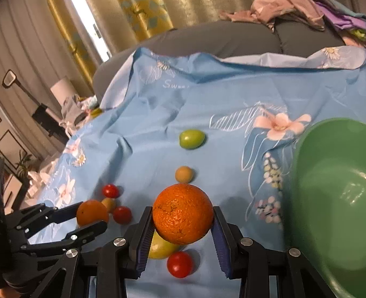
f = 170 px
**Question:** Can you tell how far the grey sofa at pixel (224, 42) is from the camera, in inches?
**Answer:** about 17.6 inches

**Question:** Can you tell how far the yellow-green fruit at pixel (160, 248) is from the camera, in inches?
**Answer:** about 6.0 inches

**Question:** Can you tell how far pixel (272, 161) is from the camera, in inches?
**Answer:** about 7.1 inches

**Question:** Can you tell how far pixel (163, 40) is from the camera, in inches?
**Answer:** about 19.8 inches

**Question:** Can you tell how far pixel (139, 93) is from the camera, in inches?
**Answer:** about 20.4 inches

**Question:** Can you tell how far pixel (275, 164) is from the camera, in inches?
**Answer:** about 7.0 inches

